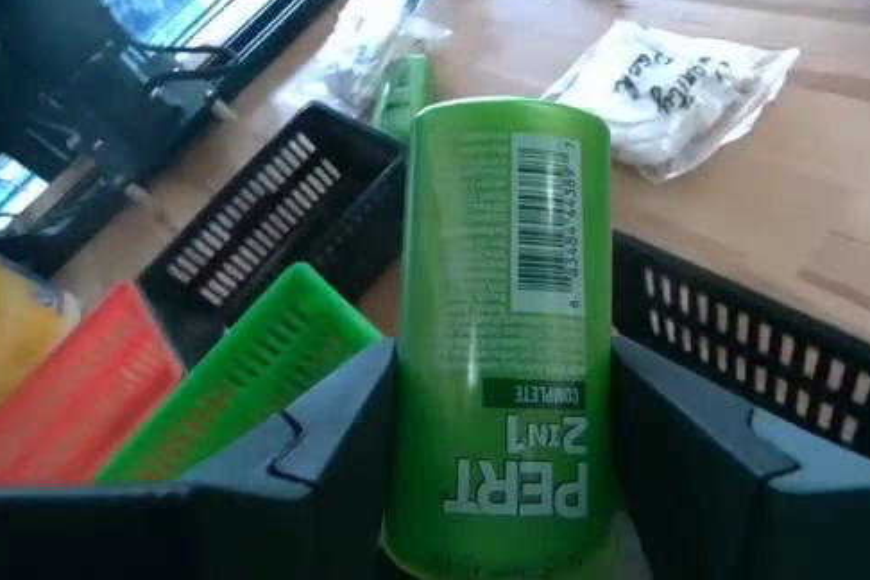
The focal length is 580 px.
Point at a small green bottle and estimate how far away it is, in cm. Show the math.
Position in the image: (505, 319)
Edges: (398, 338), (609, 338)
Apparent size = 609 − 398 = 211 px
True size ≈ 3.5 cm
Distance = focal length × true size ÷ apparent size = 580 × 3.5 ÷ 211 = 9.6 cm
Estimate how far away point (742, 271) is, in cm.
22.9
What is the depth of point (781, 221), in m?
0.233
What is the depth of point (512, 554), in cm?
8.3
